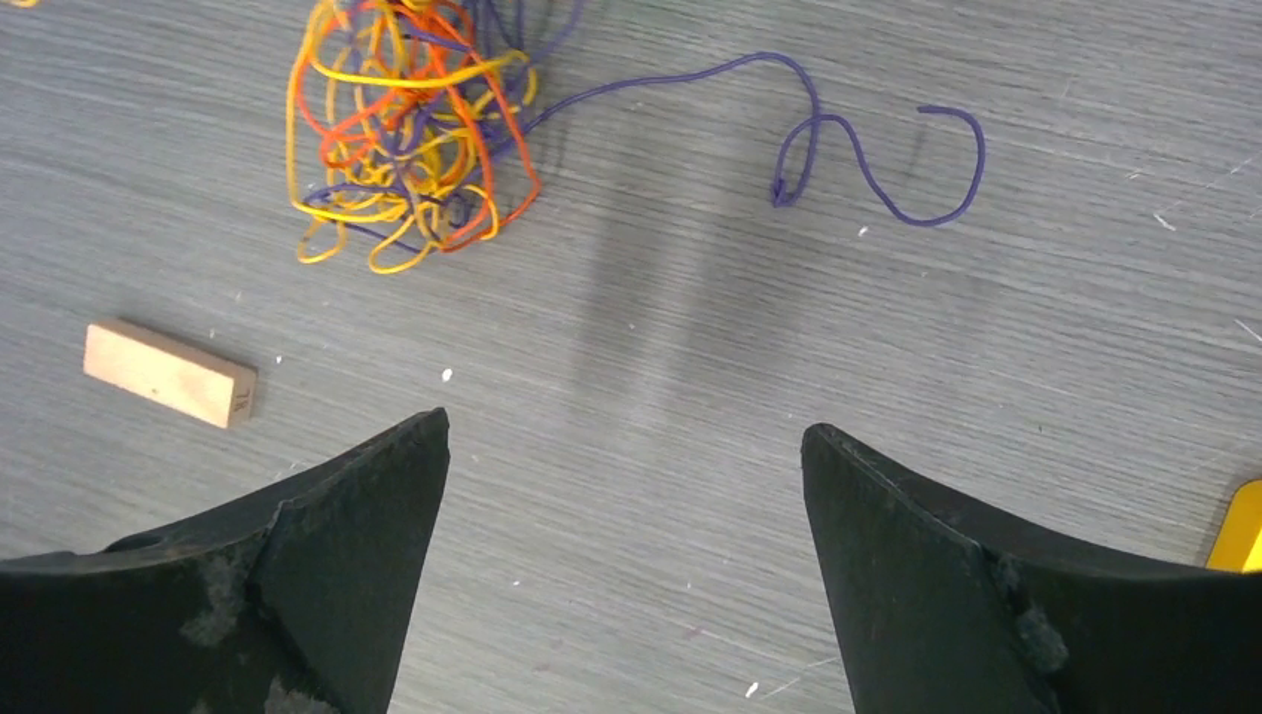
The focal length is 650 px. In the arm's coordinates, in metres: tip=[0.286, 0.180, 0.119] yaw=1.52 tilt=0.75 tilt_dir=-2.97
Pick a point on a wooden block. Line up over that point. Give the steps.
Wooden block: at (164, 371)
Where the gripper would land: (680, 362)
Error right in the picture ≈ -0.226 m
Error up in the picture ≈ -0.009 m
Picture right, in the arm's axes = (cos(yaw), sin(yaw)) = (cos(1.52), sin(1.52)) = (0.051, 0.999)
Picture up, in the arm's axes = (-sin(yaw), cos(yaw)) = (-0.999, 0.051)
Move = error right × picture right + error up × picture up = -0.226 × (0.051, 0.999) + (-0.009) × (-0.999, 0.051) = (-0.003, -0.226) m
Goal = tip + move = (0.286, 0.180) + (-0.003, -0.226) = (0.283, -0.046) m
Length of the move = √((-0.003)² + (-0.226)²) = 0.226 m
Already lined up (within 0.02 m)? 0.226 ≥ 0.02, so no
